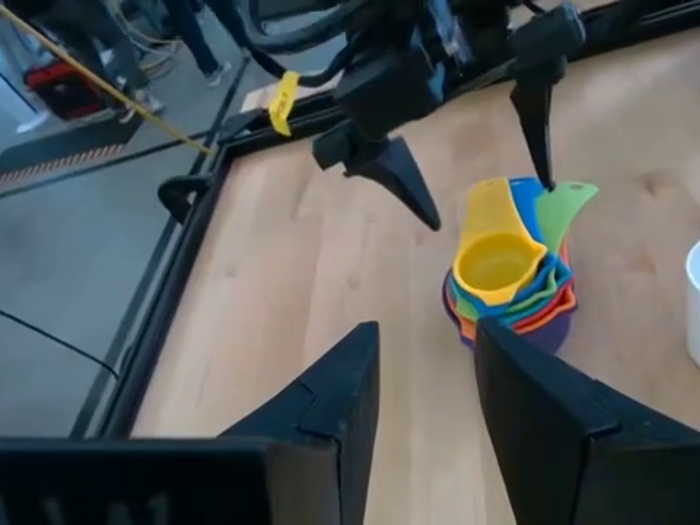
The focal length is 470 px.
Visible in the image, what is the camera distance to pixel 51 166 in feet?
11.077

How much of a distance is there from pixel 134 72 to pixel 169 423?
13.383ft

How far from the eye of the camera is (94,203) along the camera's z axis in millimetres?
2763

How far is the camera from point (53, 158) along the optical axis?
3.470m

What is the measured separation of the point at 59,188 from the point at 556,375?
11.691ft

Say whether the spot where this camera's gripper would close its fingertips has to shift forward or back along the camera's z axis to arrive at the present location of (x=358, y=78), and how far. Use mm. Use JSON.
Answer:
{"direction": "forward", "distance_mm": 128}

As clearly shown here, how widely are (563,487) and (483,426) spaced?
253mm

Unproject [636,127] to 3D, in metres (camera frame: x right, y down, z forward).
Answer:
(0.262, -0.123, 0.412)

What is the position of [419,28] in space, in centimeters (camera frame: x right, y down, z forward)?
(3.4, -11.3, 22.6)

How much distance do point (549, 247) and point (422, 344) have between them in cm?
12.2

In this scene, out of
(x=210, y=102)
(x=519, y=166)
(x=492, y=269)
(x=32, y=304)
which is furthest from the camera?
(x=210, y=102)

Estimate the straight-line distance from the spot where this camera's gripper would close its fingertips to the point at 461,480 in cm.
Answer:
21.2

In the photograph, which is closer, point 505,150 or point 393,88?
point 393,88

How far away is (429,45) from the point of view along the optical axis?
9.07 inches

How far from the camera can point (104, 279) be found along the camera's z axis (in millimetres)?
2219

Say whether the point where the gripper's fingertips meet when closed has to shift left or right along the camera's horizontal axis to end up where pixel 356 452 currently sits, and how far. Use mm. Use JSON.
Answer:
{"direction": "left", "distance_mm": 17}

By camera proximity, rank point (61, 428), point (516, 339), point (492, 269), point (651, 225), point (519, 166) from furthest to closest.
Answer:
point (61, 428) > point (519, 166) > point (651, 225) > point (492, 269) > point (516, 339)

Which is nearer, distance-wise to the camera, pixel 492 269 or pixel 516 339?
pixel 516 339

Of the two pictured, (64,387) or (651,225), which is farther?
(64,387)

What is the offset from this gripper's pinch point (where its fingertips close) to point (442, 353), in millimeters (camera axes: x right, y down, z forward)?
(50, 47, 235)

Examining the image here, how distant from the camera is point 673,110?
0.408m

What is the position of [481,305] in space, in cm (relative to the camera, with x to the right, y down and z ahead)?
(7.9, 2.6, 27.7)

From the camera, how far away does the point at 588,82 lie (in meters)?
0.477

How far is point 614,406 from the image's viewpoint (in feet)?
0.206

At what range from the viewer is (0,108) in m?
4.815

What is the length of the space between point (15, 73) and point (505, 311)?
4917 millimetres

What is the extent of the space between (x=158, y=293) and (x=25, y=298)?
2326 millimetres
